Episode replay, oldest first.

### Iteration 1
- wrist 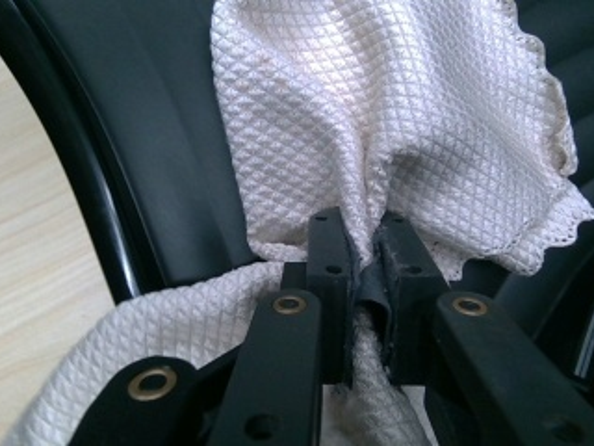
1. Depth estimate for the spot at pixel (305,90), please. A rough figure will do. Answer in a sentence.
From the viewpoint of this photo, the spot at pixel (305,90) is 11 cm away.
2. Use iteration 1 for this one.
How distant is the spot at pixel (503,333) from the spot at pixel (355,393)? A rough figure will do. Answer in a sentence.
The actual distance between the spot at pixel (355,393) and the spot at pixel (503,333) is close to 3 cm.

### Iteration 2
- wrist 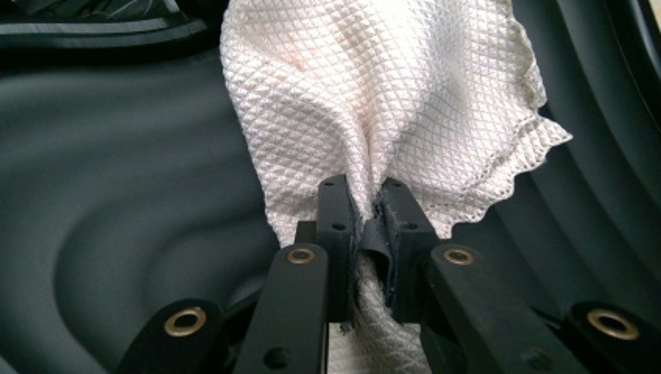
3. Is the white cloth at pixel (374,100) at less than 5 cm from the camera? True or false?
False.
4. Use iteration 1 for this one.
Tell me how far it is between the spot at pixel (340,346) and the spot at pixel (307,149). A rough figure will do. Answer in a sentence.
The real-world distance between the spot at pixel (340,346) and the spot at pixel (307,149) is approximately 6 cm.
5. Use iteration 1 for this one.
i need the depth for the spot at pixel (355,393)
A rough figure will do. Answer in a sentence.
Looking through the camera, the spot at pixel (355,393) is about 8 cm away.

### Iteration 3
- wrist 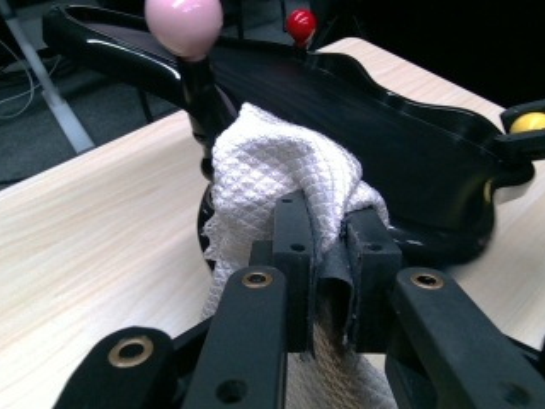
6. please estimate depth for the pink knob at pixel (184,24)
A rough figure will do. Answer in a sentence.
The pink knob at pixel (184,24) sits 15 cm from the camera.
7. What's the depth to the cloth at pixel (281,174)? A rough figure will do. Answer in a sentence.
Judging by eye, the cloth at pixel (281,174) is 12 cm from the camera.
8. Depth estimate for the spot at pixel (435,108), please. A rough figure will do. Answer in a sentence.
The distance between the lens and the spot at pixel (435,108) is 33 cm.
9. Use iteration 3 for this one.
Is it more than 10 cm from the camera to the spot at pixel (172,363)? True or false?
False.
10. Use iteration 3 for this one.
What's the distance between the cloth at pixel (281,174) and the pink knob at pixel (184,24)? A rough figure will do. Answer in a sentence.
The cloth at pixel (281,174) and the pink knob at pixel (184,24) sit about 8 cm from each other.
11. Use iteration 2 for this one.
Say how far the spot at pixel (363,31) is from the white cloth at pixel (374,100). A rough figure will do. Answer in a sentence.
Between the spot at pixel (363,31) and the white cloth at pixel (374,100), the distance is 2 cm.
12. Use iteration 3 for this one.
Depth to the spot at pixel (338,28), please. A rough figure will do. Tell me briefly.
The spot at pixel (338,28) sits 146 cm from the camera.
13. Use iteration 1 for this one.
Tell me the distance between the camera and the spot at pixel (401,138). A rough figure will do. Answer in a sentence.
The z-distance from the camera to the spot at pixel (401,138) is 10 cm.
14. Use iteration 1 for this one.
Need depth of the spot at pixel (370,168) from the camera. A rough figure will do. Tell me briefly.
The spot at pixel (370,168) sits 10 cm from the camera.
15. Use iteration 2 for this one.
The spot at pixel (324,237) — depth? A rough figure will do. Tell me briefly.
The depth of the spot at pixel (324,237) is 8 cm.
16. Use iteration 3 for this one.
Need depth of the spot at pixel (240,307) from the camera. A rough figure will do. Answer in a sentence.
The distance from the camera to the spot at pixel (240,307) is 6 cm.
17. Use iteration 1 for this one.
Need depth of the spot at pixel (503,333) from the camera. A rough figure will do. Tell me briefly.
The spot at pixel (503,333) sits 6 cm from the camera.
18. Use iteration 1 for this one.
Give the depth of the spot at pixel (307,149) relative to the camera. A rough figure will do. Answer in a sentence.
The range from the camera to the spot at pixel (307,149) is 12 cm.
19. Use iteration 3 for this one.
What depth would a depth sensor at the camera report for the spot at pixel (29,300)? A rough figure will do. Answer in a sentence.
The estimated depth of the spot at pixel (29,300) from the camera is 35 cm.
